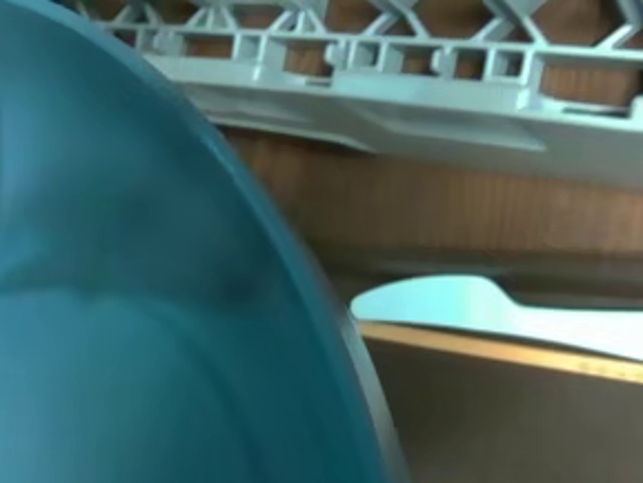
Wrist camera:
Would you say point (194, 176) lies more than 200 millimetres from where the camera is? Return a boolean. false
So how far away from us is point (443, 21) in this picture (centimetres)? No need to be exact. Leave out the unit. 32
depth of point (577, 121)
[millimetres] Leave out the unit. 191
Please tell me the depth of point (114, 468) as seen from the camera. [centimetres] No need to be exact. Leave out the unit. 14
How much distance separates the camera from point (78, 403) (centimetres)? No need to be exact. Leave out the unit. 15
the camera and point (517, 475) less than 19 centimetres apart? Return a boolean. false
